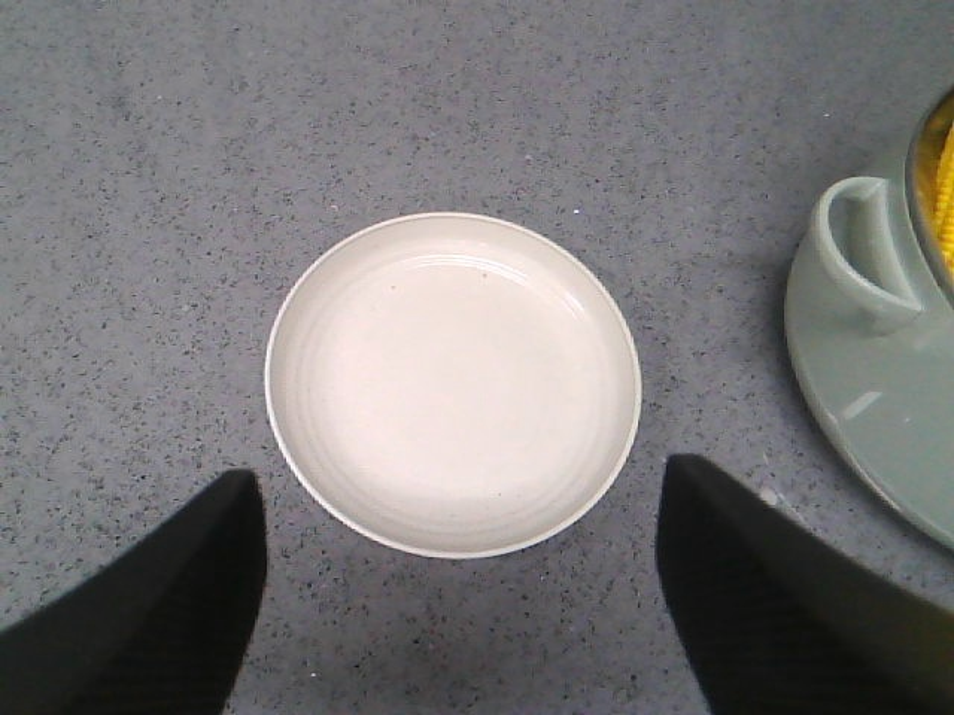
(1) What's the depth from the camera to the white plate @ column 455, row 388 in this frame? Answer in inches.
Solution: 15.7 in
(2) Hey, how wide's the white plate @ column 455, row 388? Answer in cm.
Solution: 19.1 cm
